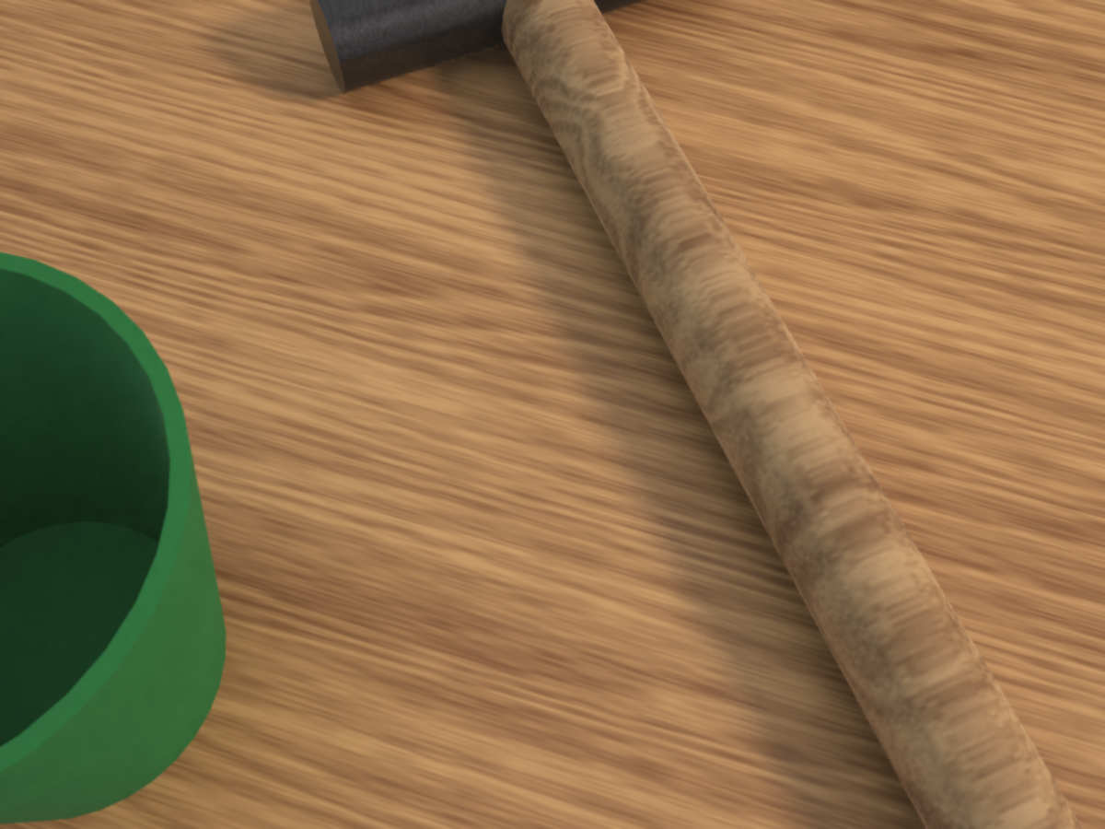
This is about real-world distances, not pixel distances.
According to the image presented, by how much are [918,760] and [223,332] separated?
0.582ft

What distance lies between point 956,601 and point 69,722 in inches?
6.98

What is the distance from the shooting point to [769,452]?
24.4cm

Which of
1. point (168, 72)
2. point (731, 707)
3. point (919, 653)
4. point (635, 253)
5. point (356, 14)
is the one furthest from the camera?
point (168, 72)

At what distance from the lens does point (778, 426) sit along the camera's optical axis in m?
0.244

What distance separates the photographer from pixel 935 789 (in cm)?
21.7

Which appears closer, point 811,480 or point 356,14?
point 811,480

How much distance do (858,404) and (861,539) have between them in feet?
0.166

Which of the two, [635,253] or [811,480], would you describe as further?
[635,253]

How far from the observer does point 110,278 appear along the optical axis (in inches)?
11.30

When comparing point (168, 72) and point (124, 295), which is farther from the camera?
point (168, 72)

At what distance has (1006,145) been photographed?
30.9 centimetres

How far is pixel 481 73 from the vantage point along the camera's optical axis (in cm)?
31.8

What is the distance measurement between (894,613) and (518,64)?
0.165 meters

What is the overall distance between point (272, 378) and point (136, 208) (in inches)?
2.41

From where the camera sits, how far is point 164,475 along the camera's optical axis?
0.215 meters

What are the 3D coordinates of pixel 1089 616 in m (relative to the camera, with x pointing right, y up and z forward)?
(0.114, -0.043, 0.253)

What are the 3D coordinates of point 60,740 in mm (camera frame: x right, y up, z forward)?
(-67, -44, 163)

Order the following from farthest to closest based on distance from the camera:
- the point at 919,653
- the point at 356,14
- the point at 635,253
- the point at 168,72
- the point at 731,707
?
the point at 168,72 > the point at 356,14 > the point at 635,253 > the point at 731,707 > the point at 919,653

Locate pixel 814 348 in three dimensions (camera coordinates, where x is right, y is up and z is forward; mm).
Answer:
(62, 15, 281)

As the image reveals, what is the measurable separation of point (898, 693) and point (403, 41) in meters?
0.192

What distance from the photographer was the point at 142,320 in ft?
0.925

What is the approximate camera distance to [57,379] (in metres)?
0.213
